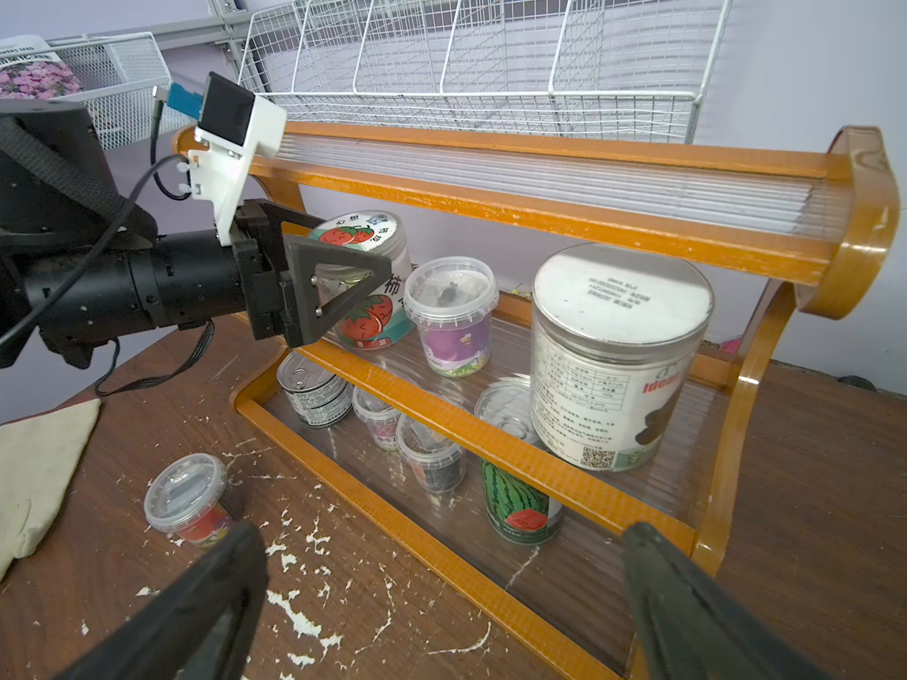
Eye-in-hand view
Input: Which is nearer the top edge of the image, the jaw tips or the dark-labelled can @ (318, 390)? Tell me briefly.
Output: The dark-labelled can @ (318, 390) is closer to the top edge than the jaw tips.
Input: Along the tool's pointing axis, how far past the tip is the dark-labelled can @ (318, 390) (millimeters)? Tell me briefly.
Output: Roughly 284 mm ahead of the tips.
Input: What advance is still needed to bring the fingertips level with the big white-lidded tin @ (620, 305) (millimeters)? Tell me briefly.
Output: 108 mm forward.
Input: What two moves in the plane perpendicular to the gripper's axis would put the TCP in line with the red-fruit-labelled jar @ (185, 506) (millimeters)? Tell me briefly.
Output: Move the gripper 238 mm left and 206 mm down.
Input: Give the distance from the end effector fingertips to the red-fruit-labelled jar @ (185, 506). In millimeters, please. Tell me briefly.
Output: It's 364 mm.
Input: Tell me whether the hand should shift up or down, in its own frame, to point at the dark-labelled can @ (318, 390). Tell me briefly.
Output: The gripper should go down.
